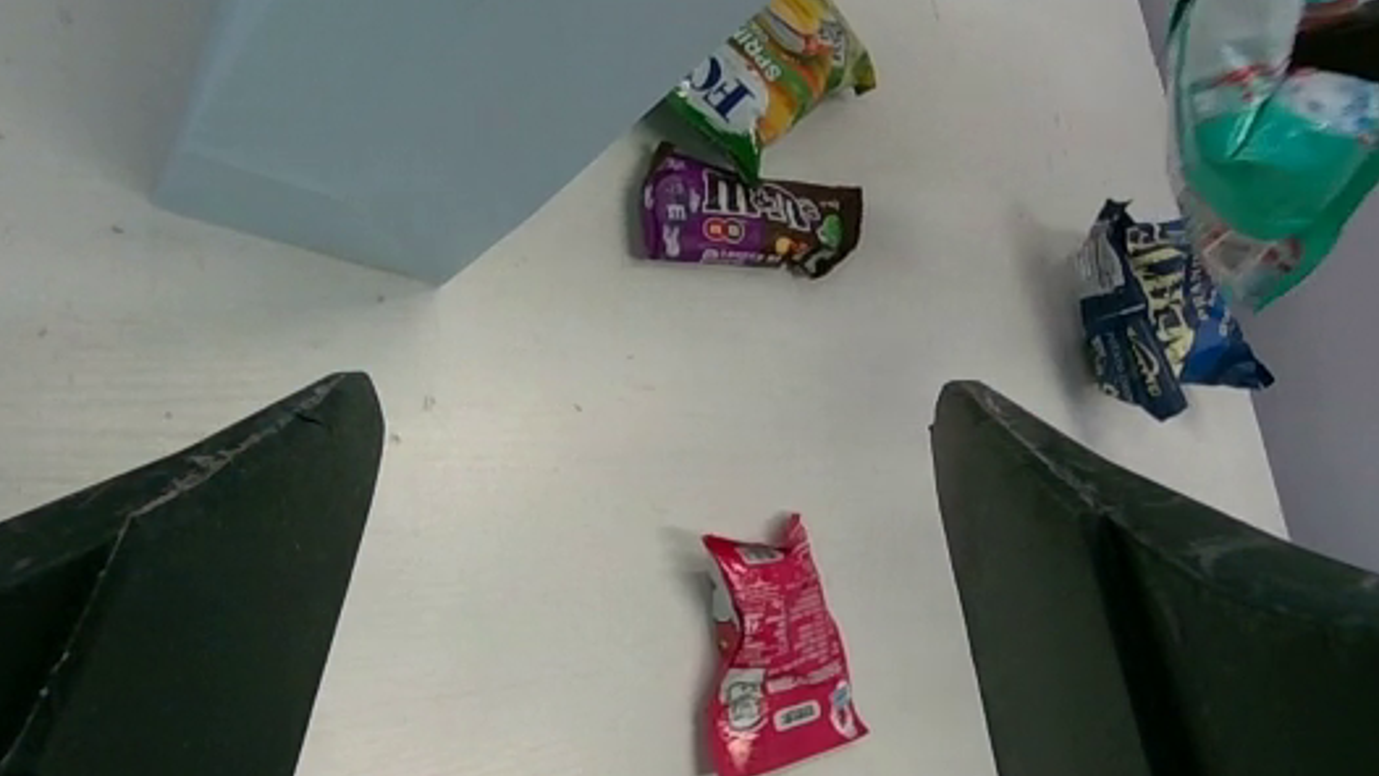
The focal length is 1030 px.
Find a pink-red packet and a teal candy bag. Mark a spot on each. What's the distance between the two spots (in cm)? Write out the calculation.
Pink-red packet: pixel (779, 706), depth ~ 44.4 cm
Teal candy bag: pixel (1280, 150), depth ~ 35.2 cm
Difference across the image ~ 28.2 cm
Depth difference = 44.4 - 35.2 = 9.2 cm
Straight-line distance = sqrt(difference across the image**2 + depth difference**2) = sqrt(28.2**2 + 9.2**2) = 29.7 cm
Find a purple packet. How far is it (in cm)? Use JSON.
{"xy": [703, 216], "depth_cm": 49.5}
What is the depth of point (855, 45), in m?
0.567
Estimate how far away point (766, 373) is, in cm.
50.8
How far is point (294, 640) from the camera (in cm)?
12.1
